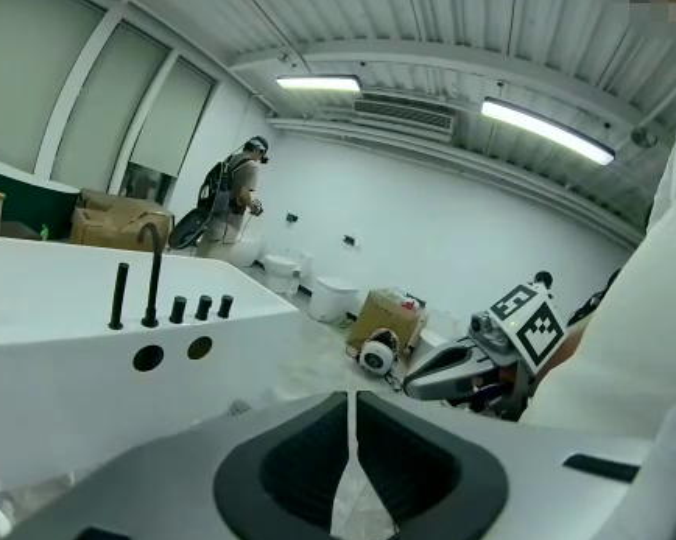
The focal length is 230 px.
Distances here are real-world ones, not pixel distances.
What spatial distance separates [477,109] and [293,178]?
284.7 cm

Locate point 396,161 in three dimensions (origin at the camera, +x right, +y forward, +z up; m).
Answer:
(0.804, 3.098, 1.541)

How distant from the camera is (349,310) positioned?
3.141m

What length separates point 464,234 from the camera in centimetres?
269.2

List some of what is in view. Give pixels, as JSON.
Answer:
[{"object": "tub", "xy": [39, 371]}]

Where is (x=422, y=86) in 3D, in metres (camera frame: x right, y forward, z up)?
(0.863, 2.047, 1.950)

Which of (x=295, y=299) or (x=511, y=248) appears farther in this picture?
(x=295, y=299)

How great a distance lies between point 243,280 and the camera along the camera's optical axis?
134.5 cm

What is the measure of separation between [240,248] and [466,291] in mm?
3210

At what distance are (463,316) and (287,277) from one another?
2320mm

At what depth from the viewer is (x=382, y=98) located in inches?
97.20

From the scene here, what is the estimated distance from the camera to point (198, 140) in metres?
2.967

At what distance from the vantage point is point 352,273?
328.6 centimetres

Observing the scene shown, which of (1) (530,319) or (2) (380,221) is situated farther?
(2) (380,221)

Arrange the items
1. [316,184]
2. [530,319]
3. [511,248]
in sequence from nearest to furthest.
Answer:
[530,319] < [511,248] < [316,184]

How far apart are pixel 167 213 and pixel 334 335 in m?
2.042

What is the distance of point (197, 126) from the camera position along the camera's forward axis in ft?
9.477

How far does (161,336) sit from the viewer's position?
626 millimetres
